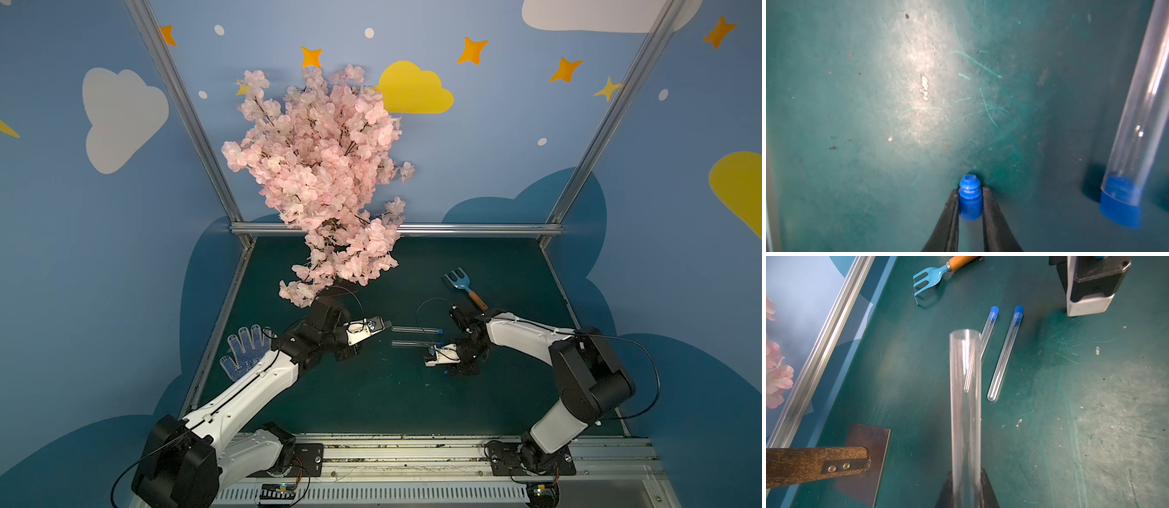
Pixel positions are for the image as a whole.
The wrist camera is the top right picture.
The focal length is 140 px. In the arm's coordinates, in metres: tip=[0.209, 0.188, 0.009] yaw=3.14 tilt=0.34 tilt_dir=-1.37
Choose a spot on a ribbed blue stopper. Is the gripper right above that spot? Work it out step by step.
Ribbed blue stopper: pixel (970, 204)
Spot straight below the gripper: (968, 198)
Offset right in the picture ≈ 0.002 m
Offset up in the picture ≈ 0.003 m
Picture right, in the arm's axes = (cos(yaw), sin(yaw)) = (cos(3.14), sin(3.14)) = (-1.000, 0.002)
Picture up, in the arm's axes = (-sin(yaw), cos(yaw)) = (-0.002, -1.000)
Move = offset right × picture right + offset up × picture up = 0.002 × (-1.000, 0.002) + 0.003 × (-0.002, -1.000) = (-0.002, -0.003) m
New position = tip + move = (0.209, 0.188) + (-0.002, -0.003) = (0.207, 0.185) m
Distance to move = √((-0.002)² + (-0.003)²) = 0.004 m
Lined up (within 0.02 m)? 0.004 < 0.02, so yes
